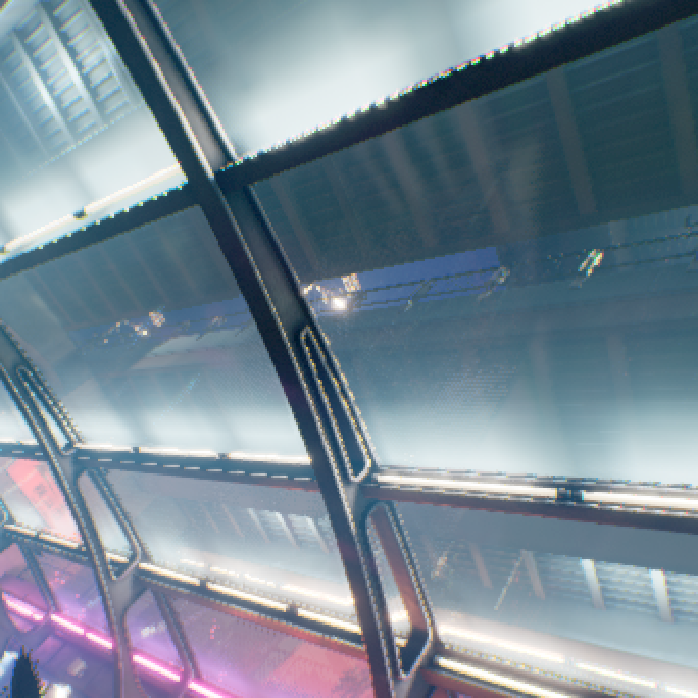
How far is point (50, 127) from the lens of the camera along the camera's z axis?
21.4 metres

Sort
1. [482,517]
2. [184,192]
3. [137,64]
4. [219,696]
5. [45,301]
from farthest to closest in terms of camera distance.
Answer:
[45,301] → [482,517] → [219,696] → [184,192] → [137,64]

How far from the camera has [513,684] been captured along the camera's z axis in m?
7.51

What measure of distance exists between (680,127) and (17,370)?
12.0 metres

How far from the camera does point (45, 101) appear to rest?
20.2 m

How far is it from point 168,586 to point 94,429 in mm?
17612

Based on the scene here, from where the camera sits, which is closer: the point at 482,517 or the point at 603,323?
the point at 603,323

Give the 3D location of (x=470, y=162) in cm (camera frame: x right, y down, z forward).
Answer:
(232, -354, 1428)

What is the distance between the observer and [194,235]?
2041 cm

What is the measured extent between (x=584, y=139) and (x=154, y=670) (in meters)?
14.6

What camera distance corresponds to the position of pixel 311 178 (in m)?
17.0

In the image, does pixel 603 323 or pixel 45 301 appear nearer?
pixel 603 323

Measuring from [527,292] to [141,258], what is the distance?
1222 cm

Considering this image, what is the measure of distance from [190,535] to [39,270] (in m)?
13.8

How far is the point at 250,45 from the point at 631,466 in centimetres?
1217

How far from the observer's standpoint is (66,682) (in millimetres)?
16573

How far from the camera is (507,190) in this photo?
14590 millimetres

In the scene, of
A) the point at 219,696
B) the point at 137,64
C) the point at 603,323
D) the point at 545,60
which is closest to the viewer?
the point at 545,60

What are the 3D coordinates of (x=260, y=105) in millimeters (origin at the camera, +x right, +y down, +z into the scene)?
(-1941, -4867, 14580)

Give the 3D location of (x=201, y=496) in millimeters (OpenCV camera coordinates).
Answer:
(-6185, 6213, 25933)

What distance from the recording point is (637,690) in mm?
17537

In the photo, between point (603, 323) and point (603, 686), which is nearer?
point (603, 323)

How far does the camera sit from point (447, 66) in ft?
39.9
